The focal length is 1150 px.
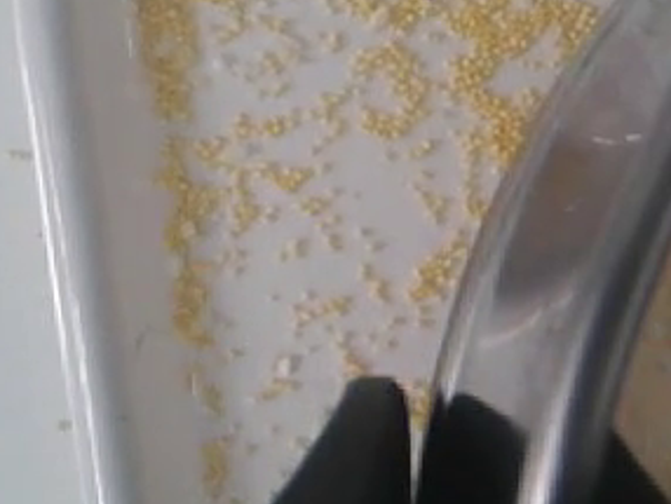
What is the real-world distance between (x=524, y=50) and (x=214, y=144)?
6.0cm

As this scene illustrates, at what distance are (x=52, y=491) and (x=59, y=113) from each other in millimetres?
67

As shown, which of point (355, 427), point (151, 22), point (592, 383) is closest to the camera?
point (592, 383)

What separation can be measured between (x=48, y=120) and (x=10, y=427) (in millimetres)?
54

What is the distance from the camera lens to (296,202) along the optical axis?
8.33 inches

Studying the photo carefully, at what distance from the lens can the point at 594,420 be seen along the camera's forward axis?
86mm

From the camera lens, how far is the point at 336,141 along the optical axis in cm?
21.2

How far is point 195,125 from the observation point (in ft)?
0.686

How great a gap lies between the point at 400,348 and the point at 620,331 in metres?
0.131

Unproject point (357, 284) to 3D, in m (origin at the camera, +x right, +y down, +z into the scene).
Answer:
(0.004, 0.006, 0.214)

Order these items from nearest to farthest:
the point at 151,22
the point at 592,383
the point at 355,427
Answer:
1. the point at 592,383
2. the point at 355,427
3. the point at 151,22

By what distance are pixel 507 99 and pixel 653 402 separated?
9.4 cm

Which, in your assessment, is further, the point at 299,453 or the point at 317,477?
the point at 299,453

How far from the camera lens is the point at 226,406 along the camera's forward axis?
214 millimetres

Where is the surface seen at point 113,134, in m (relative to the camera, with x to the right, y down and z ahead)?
(-0.039, -0.021, 0.207)

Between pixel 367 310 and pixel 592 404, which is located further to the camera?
pixel 367 310

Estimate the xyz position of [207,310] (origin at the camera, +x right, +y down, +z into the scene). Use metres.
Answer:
(-0.023, 0.010, 0.212)

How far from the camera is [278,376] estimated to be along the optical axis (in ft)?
0.701

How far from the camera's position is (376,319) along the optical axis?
0.214m

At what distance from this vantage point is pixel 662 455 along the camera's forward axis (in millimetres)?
132

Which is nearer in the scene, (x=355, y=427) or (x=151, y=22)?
(x=355, y=427)

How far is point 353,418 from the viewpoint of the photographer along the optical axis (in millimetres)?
107

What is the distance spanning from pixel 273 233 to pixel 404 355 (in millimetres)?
33
